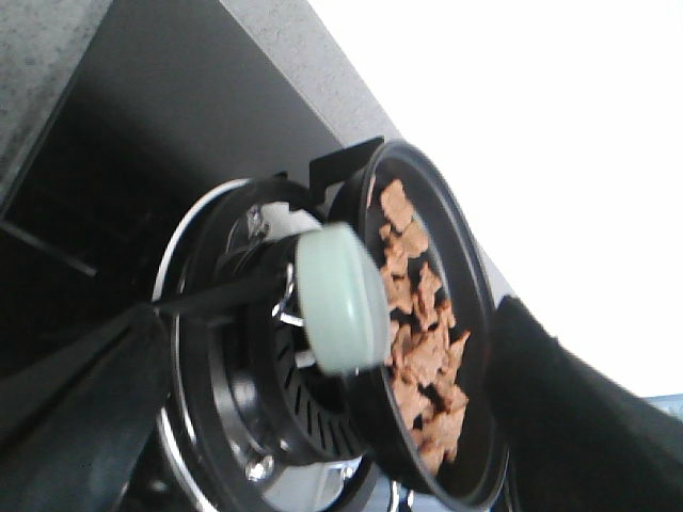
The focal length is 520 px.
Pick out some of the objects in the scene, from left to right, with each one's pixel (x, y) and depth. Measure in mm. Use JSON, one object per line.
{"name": "mint green plastic object", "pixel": [343, 301], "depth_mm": 105}
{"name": "brown meat piece", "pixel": [385, 230], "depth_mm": 264}
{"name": "brown meat piece", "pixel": [394, 324], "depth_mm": 236}
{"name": "brown meat piece", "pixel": [396, 258], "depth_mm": 263}
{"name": "brown meat piece", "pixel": [397, 208], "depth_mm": 282}
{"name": "brown meat piece", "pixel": [398, 290], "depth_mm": 253}
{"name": "brown meat piece", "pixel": [402, 342], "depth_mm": 238}
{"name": "brown meat piece", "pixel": [411, 402], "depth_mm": 226}
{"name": "brown meat piece", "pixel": [414, 241], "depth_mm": 296}
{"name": "brown meat piece", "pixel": [423, 362], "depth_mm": 236}
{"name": "brown meat piece", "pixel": [426, 317], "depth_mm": 268}
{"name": "brown meat piece", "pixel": [428, 413], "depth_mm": 248}
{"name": "brown meat piece", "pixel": [430, 283], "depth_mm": 291}
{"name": "brown meat piece", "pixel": [432, 453], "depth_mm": 230}
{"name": "brown meat piece", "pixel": [444, 309], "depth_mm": 300}
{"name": "brown meat piece", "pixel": [445, 429], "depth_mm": 245}
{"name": "brown meat piece", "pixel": [453, 356], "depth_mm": 294}
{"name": "brown meat piece", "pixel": [454, 399], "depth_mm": 269}
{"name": "black frying pan", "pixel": [473, 482], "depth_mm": 238}

